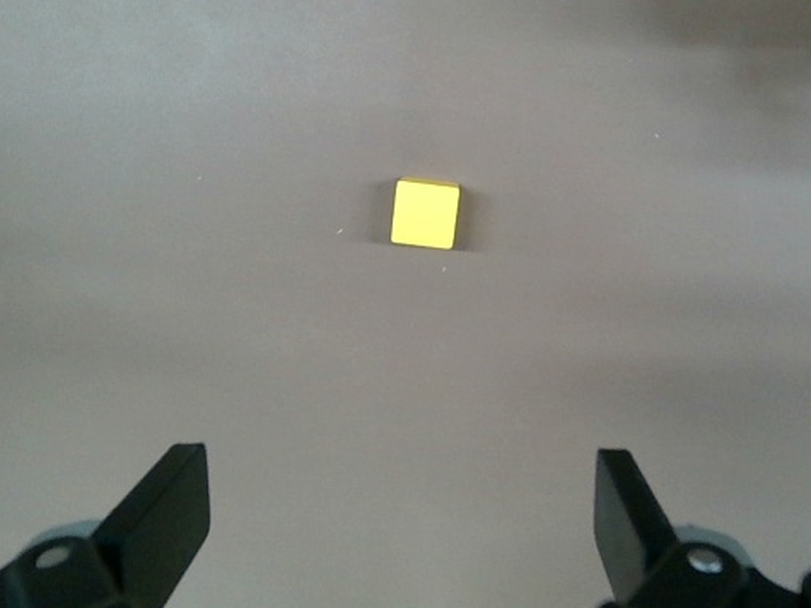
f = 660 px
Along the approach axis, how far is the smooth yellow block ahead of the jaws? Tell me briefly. Around 14.4 in forward.
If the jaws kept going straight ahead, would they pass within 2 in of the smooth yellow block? yes
